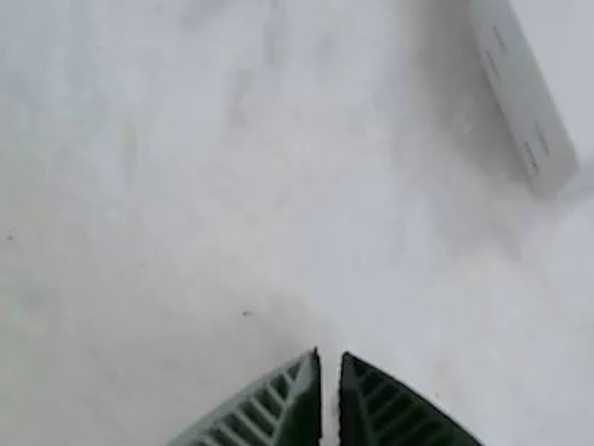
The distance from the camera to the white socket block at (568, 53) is 135 millimeters.
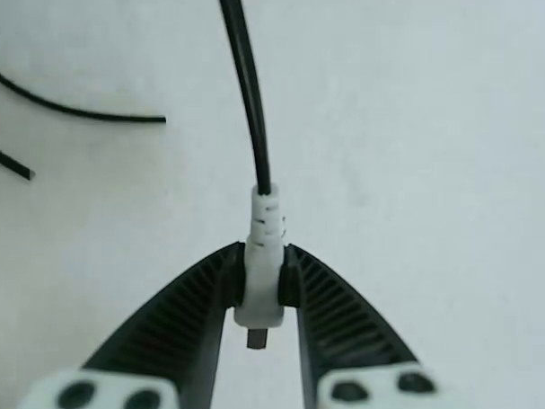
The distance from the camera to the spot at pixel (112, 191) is 202 millimeters.
